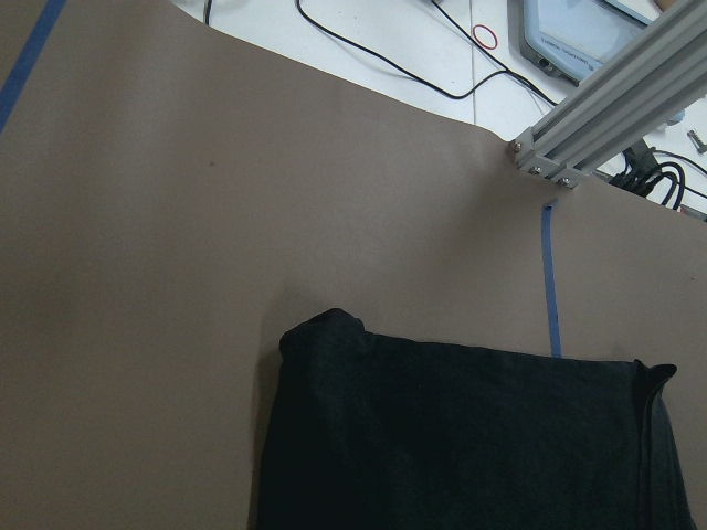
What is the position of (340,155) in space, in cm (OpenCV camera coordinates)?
(-1.0, -8.4, 38.1)

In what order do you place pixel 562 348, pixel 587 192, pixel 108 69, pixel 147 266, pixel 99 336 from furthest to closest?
pixel 587 192 → pixel 562 348 → pixel 108 69 → pixel 147 266 → pixel 99 336

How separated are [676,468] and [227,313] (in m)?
0.35

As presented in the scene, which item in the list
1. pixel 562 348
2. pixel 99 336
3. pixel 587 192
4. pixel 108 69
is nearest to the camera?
pixel 99 336

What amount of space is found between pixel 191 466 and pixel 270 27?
1.510 ft

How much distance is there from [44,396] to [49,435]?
0.02 m

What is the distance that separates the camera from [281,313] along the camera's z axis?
31.6cm

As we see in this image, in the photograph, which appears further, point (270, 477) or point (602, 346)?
point (602, 346)

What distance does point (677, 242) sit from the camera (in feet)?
1.69

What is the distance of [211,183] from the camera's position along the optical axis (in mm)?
329

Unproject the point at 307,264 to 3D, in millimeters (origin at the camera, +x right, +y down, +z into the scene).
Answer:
(-30, -2, 336)

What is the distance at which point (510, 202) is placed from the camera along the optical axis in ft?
1.43

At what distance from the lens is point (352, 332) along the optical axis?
12.43 inches

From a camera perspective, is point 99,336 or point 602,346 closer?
point 99,336

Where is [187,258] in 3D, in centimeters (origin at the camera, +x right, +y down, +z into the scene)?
(-9.9, -0.5, 30.4)

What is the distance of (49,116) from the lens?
30.2cm

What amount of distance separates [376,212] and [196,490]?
214 mm

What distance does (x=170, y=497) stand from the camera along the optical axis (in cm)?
25.4

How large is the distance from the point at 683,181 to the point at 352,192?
1.380ft

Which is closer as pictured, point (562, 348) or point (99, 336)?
point (99, 336)

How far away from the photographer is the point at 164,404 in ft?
0.88

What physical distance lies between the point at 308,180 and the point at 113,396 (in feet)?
0.61

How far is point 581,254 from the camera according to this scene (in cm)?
44.8
